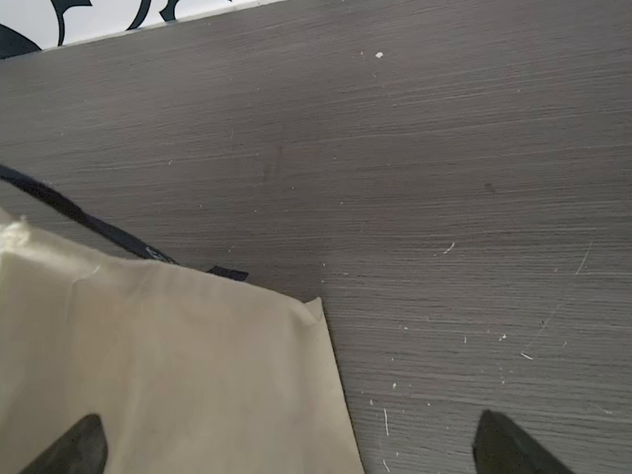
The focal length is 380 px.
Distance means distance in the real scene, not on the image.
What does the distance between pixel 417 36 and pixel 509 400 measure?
0.328m

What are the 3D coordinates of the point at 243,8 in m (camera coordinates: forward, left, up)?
(0.518, 0.102, 0.301)

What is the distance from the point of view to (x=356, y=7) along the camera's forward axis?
0.440m

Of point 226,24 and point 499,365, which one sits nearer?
point 499,365

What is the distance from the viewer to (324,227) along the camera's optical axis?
36.4 centimetres

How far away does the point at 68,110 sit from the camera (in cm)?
56.0

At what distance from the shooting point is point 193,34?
0.522 meters

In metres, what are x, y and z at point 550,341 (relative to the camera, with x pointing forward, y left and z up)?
(0.283, -0.165, -0.067)

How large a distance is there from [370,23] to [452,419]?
37.7cm

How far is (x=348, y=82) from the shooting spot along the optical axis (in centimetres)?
41.0

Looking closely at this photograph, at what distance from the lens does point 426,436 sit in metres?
0.289

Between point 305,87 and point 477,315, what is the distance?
0.926 ft

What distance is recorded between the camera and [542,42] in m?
0.357

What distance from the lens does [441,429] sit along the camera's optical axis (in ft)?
0.945

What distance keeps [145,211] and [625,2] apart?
517 mm

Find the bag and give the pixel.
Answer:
[156, 341]

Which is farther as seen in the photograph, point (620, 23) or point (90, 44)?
point (90, 44)

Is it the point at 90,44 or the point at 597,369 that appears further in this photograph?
the point at 90,44
